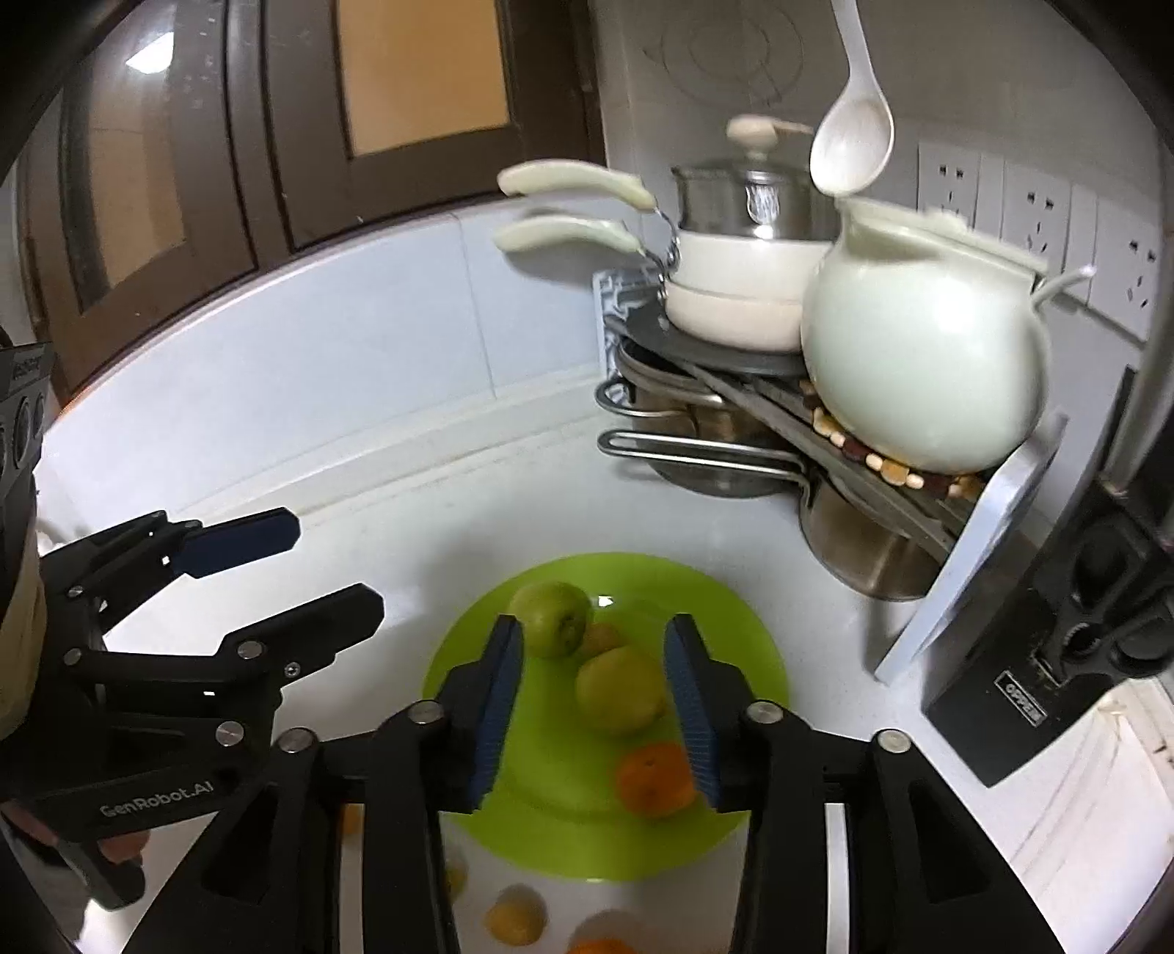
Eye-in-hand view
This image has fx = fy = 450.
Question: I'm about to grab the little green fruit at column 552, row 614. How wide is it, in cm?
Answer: It's about 4.8 centimetres across.

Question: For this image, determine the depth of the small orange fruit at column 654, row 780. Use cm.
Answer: The small orange fruit at column 654, row 780 sits about 18.4 centimetres away.

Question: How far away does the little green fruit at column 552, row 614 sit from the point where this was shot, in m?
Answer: The camera is 0.258 metres from the little green fruit at column 552, row 614.

